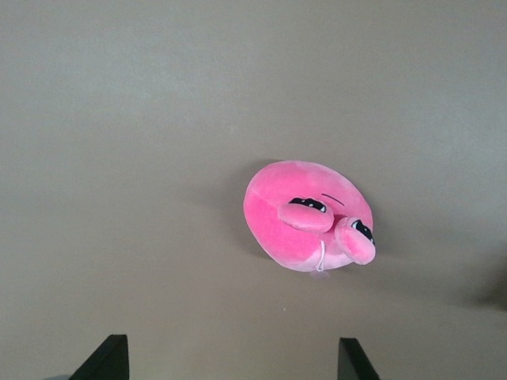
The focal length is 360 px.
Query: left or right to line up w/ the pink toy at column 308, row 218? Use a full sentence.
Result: The lateral correction needed for the pink toy at column 308, row 218 is to the right.
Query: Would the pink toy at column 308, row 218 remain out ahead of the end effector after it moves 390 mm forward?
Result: No
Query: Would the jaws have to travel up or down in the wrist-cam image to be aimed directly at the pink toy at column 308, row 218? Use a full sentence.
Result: In the camera picture, the vertical way to aim at the pink toy at column 308, row 218 is up.
